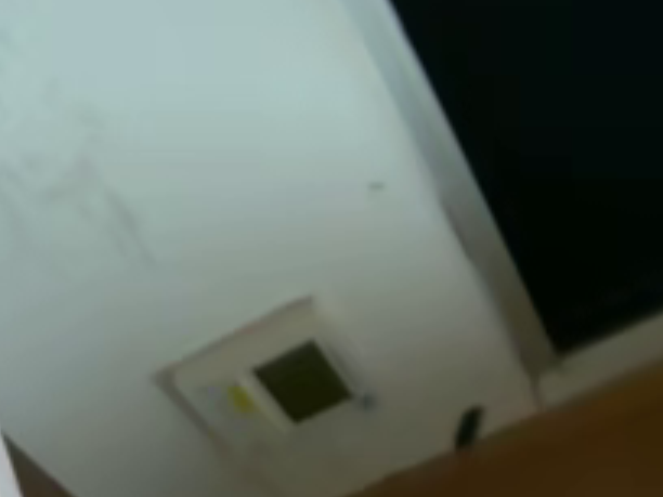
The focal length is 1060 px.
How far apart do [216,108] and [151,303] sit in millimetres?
165

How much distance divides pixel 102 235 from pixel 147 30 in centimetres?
15.3

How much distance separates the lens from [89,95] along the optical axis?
648 mm

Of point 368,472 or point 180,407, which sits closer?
point 180,407

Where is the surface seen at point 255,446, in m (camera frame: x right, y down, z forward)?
(-0.064, 0.168, 0.902)

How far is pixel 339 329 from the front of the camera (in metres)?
0.84

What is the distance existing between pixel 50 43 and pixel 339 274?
0.948 ft

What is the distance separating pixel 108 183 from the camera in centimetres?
69.2

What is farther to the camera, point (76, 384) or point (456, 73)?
point (76, 384)

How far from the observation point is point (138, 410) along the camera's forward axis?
83.6 cm

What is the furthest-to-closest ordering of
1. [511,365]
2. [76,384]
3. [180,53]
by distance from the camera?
[511,365] → [76,384] → [180,53]

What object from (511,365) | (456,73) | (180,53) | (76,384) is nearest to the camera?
(180,53)

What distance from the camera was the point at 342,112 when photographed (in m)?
0.71

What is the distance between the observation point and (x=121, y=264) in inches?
29.10

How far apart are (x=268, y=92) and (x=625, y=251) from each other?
1.079 ft

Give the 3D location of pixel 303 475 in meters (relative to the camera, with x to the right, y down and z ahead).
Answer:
(-0.025, 0.201, 0.948)

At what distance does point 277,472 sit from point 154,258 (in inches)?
11.03

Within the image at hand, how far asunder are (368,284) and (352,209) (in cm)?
7.5

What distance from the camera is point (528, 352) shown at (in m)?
0.92

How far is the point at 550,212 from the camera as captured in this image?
82.5 cm

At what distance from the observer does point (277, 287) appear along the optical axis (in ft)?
2.62

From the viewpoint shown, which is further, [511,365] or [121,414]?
[511,365]

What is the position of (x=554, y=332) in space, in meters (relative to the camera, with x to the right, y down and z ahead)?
(0.170, 0.069, 0.912)
